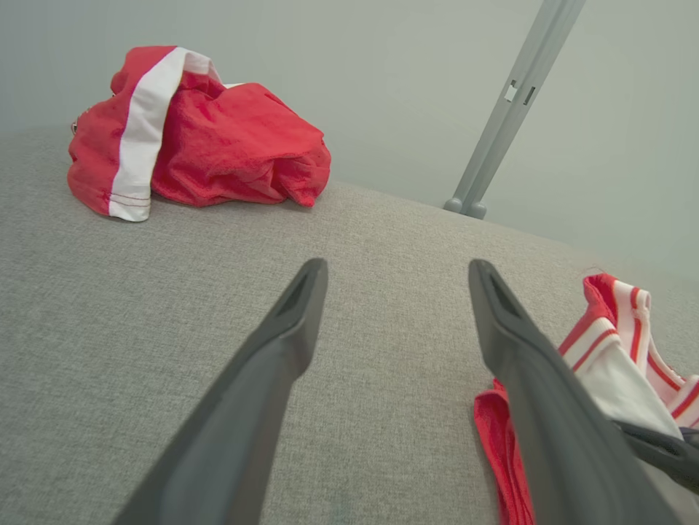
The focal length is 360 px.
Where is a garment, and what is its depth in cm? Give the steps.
Pixel: (200, 139)
Endpoints: (188, 50), (202, 206)
Size in the image = sqrt((202 - 188)**2 + (206 - 50)**2) = 157 px
True size ~ 12.3 cm
Depth = focal length * true size / size in the image = 360 * 12.3 / 157 = 28.2 cm
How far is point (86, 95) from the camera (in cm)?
58.9
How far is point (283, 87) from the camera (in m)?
0.629
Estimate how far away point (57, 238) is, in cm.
22.7
